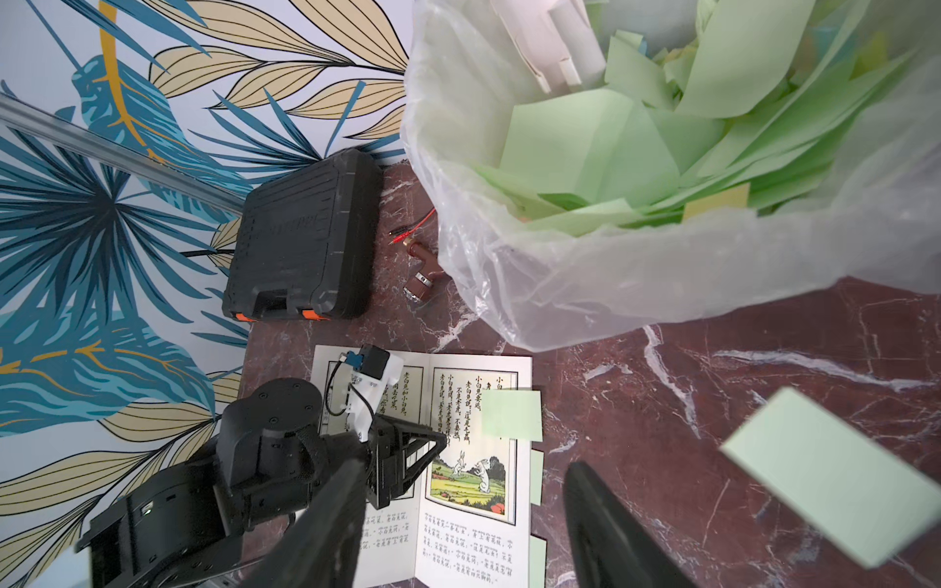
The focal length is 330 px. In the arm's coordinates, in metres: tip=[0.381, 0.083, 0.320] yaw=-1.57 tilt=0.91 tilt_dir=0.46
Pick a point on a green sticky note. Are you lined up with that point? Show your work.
Green sticky note: pixel (511, 409)
Where the gripper would land if it went straight down: (610, 427)
Offset right in the image: about -0.111 m
Offset up in the image: about 0.016 m
Image right, in the arm's axes = (cos(yaw), sin(yaw)) = (cos(-1.57), sin(-1.57)) = (0.001, -1.000)
Image up, in the arm's axes = (-sin(yaw), cos(yaw)) = (1.000, 0.001)
Move = offset right * image right + offset up * image up = -0.111 * (0.001, -1.000) + 0.016 * (1.000, 0.001) = (0.016, 0.111) m
Target = tip + move = (0.381, 0.083) + (0.016, 0.111) = (0.397, 0.194) m
Distance to move = sqrt(0.016^2 + 0.111^2) = 0.112 m
Lined up (within 0.02 m)? 0.112 >= 0.02, so no
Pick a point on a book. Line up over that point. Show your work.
Book: pixel (449, 533)
Where the gripper would land if it went straight down: (610, 427)
Offset right in the image: about -0.203 m
Offset up in the image: about -0.123 m
Image right, in the arm's axes = (cos(yaw), sin(yaw)) = (cos(-1.57), sin(-1.57)) = (0.001, -1.000)
Image up, in the arm's axes = (-sin(yaw), cos(yaw)) = (1.000, 0.001)
Move = offset right * image right + offset up * image up = -0.203 * (0.001, -1.000) + (-0.123) * (1.000, 0.001) = (-0.123, 0.203) m
Target = tip + move = (0.381, 0.083) + (-0.123, 0.203) = (0.258, 0.286) m
Distance to move = sqrt((-0.123)^2 + 0.203^2) = 0.237 m
Lined up before moving (within 0.02 m)? 0.237 >= 0.02, so no
